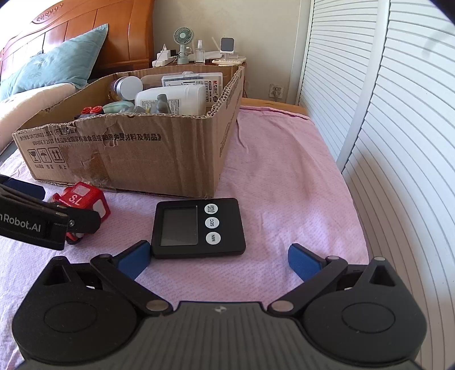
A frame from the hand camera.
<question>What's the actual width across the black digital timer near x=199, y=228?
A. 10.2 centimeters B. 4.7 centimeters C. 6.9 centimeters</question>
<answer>C.</answer>
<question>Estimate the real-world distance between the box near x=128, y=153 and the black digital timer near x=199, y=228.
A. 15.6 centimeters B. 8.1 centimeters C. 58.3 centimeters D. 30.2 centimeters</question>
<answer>B.</answer>
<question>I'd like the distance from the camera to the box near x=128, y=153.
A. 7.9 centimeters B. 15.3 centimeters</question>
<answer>B.</answer>
